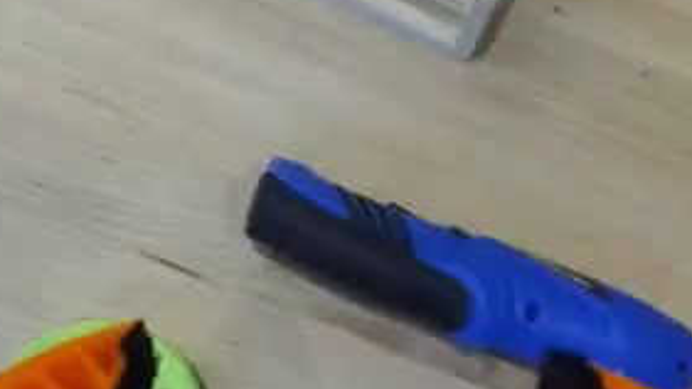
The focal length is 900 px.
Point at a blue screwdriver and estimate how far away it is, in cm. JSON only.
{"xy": [478, 291], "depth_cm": 36.1}
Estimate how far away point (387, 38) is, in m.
0.436
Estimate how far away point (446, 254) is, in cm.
36.5
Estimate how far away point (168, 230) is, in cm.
40.6
